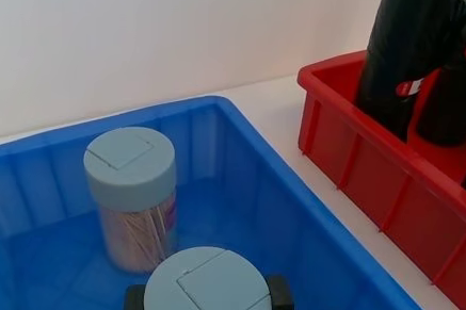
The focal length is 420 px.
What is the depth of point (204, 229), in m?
0.289
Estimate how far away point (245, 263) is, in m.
0.173
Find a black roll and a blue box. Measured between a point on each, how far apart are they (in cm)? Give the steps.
Black roll: at (420, 10), depth ≈ 23.0 cm
Blue box: at (39, 282), depth ≈ 25.1 cm
Gap in the image plane ≈ 26.8 cm
Depth gap = 25.1 - 23.0 = 2.1 cm
Total distance = sqrt(gap in the image plane^2 + depth gap^2) = sqrt(26.8^2 + 2.1^2) = 26.9 cm
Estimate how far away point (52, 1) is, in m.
0.316
